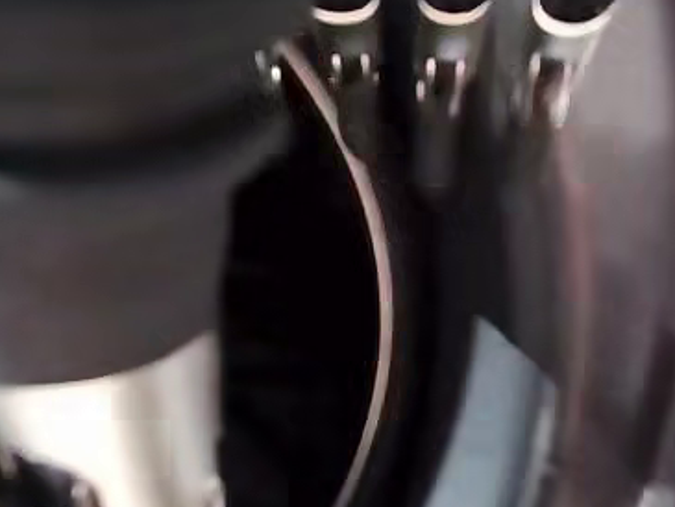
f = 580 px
Prompt: Between point (x=651, y=315) and point (x=97, y=335), which is nearer the lens?
Response: point (x=97, y=335)

Prompt: Between point (x=474, y=204) and point (x=163, y=298), which is nearer the lens?
Response: point (x=163, y=298)

Prompt: Between point (x=662, y=202) and point (x=402, y=167), which is nearer the lens?
Response: point (x=662, y=202)

Prompt: Point (x=272, y=139) is how far from the camera in inches?
Response: 2.7

Prompt: What is the Euclidean distance between point (x=272, y=139) and point (x=97, y=335) in inches?
Response: 1.2

Prompt: How far apart, point to point, are point (x=662, y=202) and point (x=651, y=315) in inches?
Response: 1.1

